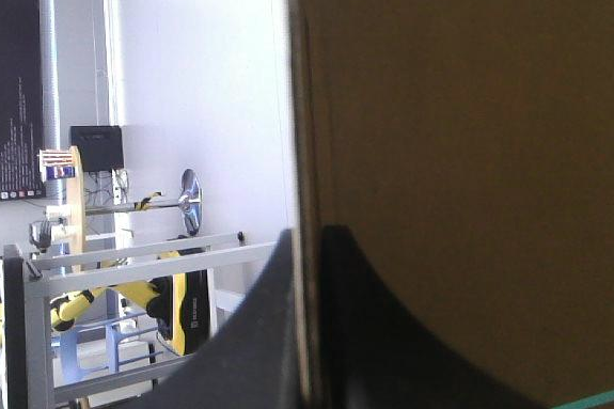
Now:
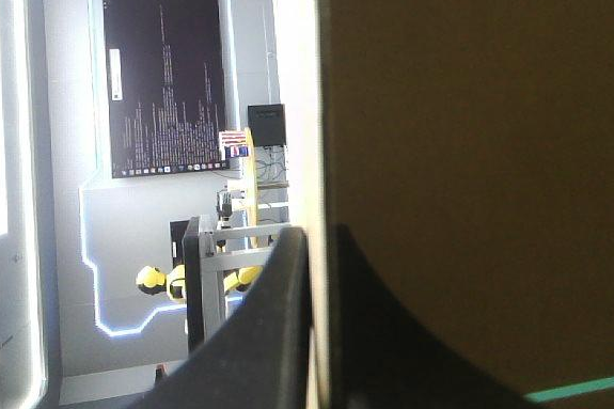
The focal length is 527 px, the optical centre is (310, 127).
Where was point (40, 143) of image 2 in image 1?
out of view
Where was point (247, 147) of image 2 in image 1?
[74, 168]
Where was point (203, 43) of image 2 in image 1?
[18, 55]
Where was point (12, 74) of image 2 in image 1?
out of view
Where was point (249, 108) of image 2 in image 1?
[72, 129]
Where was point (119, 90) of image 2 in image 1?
out of view
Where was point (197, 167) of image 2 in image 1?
[4, 195]
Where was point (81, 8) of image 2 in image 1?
out of view
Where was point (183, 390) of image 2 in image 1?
on the gripper
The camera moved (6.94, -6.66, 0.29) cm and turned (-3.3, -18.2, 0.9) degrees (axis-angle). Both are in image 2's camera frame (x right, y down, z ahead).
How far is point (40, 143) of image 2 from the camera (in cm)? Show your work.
Same point in image 1: out of view, so can't triangulate
Depth by eye ~ 514.0 cm
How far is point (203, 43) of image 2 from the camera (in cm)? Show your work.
Same point in image 1: (18, 55)
Lens distortion: small
Corrected for the turn = (18, 55) rotated by (3.3, 18.2, -0.9) degrees = (207, 36)
Shift in y = 36 - 43 = -7 px, too small to triangulate
Depth by eye ~ 563.8 cm
